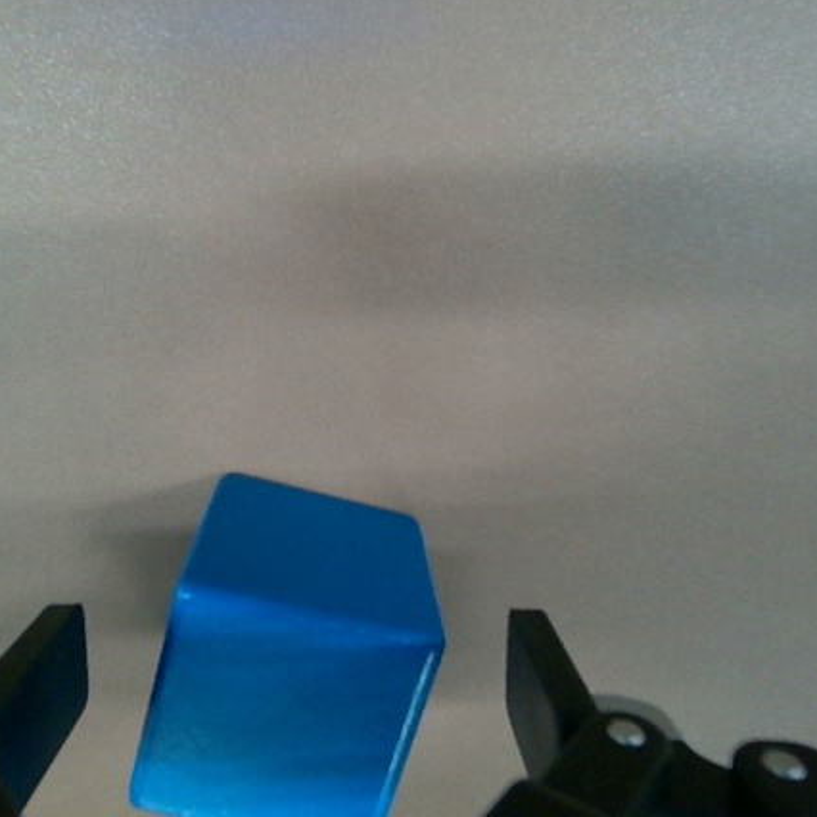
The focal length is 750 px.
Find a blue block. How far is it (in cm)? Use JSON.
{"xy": [303, 635], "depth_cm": 13.2}
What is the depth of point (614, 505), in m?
0.18
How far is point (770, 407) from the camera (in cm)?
17.6
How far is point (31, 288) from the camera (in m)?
0.16
